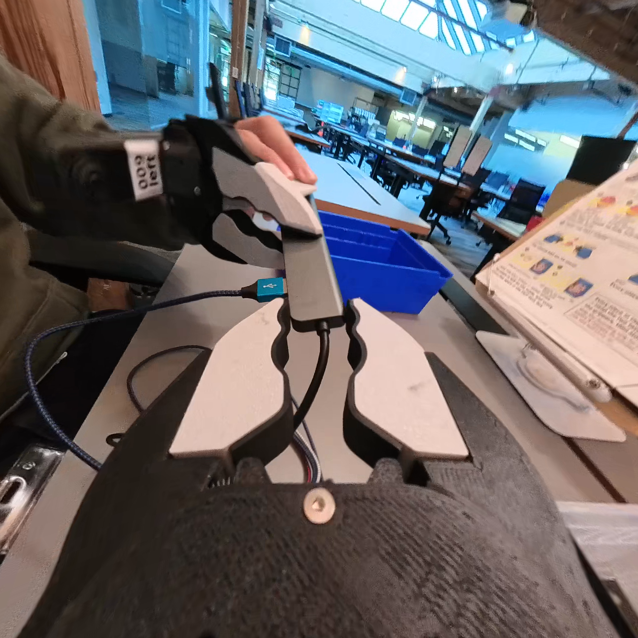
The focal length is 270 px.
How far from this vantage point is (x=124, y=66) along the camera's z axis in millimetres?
4024

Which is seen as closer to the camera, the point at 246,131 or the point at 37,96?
the point at 246,131

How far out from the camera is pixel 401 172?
3543 mm

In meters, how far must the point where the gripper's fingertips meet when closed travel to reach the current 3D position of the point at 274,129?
0.146

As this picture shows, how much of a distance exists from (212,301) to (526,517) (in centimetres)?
41.0

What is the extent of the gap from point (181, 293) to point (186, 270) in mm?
66

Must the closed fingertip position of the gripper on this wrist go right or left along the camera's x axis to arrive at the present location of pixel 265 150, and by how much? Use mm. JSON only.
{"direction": "left", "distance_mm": 39}

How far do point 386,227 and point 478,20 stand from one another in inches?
271.53

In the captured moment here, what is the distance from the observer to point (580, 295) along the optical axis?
0.377 m

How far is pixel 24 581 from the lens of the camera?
0.158 m

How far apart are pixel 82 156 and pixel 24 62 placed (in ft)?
2.485

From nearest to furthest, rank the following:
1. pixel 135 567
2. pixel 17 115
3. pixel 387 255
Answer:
pixel 135 567, pixel 17 115, pixel 387 255

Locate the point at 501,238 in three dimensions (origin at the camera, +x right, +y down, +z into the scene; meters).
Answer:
(1.404, -0.617, 2.057)

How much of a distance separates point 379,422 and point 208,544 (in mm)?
44

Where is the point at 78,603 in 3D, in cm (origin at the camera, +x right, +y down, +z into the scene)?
(-3.6, 4.2, 4.0)

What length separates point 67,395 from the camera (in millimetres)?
276

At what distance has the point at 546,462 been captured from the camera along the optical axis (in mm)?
341

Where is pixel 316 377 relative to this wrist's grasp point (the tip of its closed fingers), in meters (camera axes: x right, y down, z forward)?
(-0.001, 0.035, -0.022)

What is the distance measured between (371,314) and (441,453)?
0.062 metres

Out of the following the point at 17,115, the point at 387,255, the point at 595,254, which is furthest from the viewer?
the point at 387,255

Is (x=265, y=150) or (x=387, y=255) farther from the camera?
(x=387, y=255)

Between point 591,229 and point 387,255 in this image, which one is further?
point 387,255

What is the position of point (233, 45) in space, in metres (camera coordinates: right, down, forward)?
(-1.248, -3.995, 3.904)

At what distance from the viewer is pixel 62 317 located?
29.3 centimetres

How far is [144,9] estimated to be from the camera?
12.652 feet

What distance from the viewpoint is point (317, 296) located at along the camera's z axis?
5.33 inches

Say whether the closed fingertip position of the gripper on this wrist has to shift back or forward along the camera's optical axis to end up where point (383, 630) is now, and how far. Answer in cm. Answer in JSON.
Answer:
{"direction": "back", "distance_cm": 10.7}
